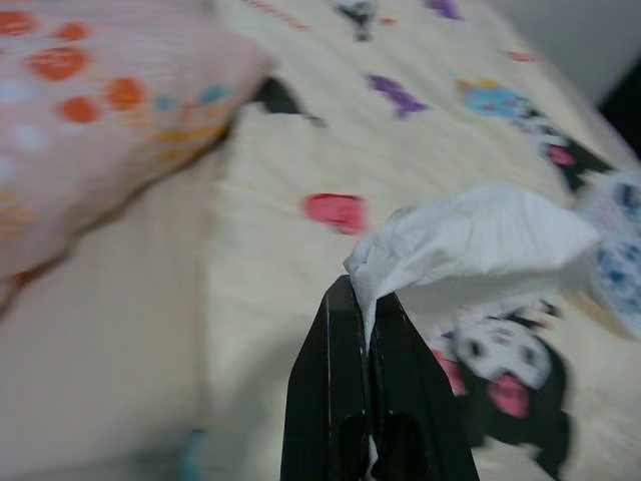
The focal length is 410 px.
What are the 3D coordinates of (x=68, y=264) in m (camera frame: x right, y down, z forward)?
(-0.244, 0.026, 0.391)

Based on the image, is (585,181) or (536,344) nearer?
(536,344)

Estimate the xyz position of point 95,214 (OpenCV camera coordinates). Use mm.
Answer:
(-220, -22, 395)

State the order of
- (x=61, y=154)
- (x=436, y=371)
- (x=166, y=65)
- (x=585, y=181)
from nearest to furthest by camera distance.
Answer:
(x=436, y=371) < (x=61, y=154) < (x=166, y=65) < (x=585, y=181)

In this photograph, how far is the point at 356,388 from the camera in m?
0.07

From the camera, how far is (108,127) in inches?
14.40

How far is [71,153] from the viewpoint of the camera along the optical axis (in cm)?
34.6

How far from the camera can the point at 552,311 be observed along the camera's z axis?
17.74 inches

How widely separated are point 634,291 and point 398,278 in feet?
1.73

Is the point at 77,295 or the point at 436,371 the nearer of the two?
the point at 436,371

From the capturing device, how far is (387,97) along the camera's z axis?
625 millimetres

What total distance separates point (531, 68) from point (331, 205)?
0.60 m

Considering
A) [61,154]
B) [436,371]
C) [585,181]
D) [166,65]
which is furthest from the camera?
[585,181]

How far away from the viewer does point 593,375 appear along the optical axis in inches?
16.70

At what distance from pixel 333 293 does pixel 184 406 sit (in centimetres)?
31.8

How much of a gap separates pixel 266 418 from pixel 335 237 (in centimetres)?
18.9

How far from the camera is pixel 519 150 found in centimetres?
61.9

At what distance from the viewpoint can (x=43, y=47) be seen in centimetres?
36.2

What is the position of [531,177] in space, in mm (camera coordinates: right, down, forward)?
(307, -86, 589)

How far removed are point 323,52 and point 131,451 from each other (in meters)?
0.59

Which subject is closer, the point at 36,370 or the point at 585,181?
the point at 36,370

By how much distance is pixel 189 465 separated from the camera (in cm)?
31.5

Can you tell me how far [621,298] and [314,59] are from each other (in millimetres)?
522
